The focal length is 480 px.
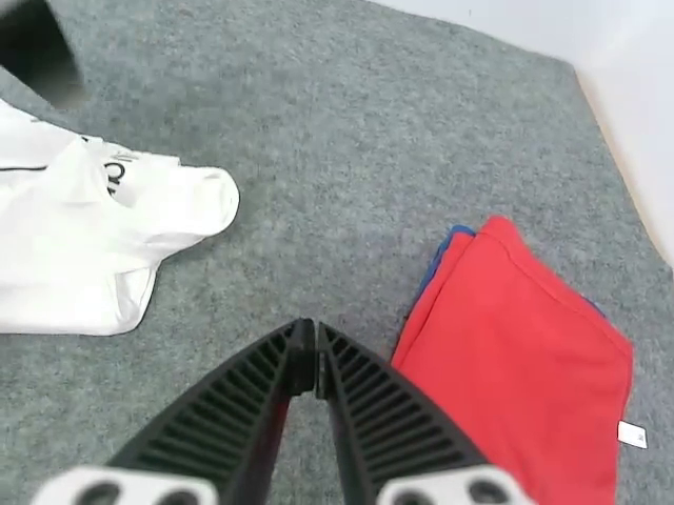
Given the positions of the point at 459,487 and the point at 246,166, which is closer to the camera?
the point at 459,487

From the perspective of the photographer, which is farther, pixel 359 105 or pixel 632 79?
pixel 632 79

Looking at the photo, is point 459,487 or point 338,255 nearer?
point 459,487

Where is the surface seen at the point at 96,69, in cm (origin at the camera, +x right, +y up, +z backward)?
(-17.3, 13.1, -35.0)

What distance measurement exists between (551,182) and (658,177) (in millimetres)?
141

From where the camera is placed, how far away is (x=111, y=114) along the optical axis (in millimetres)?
336

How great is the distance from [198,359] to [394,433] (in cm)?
20.8

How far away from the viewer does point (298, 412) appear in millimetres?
278

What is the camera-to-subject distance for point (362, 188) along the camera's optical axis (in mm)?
383

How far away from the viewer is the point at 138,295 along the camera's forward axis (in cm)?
27.7

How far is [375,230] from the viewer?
0.365 metres

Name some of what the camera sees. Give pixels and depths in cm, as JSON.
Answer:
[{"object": "folded red shirt", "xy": [527, 357], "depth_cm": 32.1}, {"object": "blue shirt", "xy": [428, 277], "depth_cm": 33.5}]

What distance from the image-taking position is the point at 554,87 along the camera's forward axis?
55.5 centimetres

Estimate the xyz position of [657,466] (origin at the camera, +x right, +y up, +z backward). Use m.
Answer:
(0.237, -0.159, -0.345)

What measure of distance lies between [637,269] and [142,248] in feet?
1.400

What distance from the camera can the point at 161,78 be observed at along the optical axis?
14.46 inches

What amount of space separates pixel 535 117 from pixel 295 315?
0.367 m

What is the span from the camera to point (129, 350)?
10.47 inches
